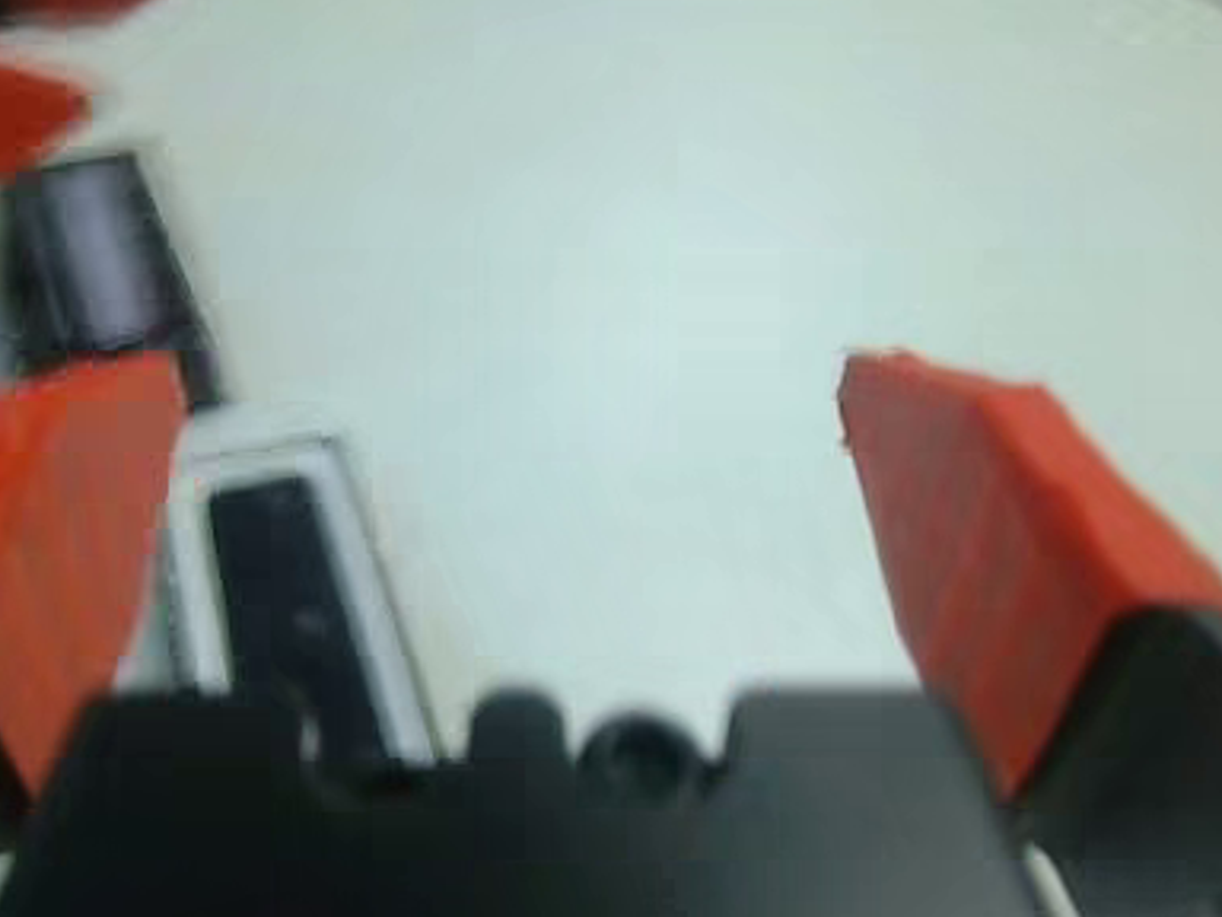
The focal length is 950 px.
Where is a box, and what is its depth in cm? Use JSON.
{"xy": [217, 593], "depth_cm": 21.7}
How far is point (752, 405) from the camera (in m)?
0.301
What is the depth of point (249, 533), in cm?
22.9
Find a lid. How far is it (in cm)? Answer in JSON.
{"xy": [103, 259], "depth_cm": 27.3}
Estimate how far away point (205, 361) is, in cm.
26.4
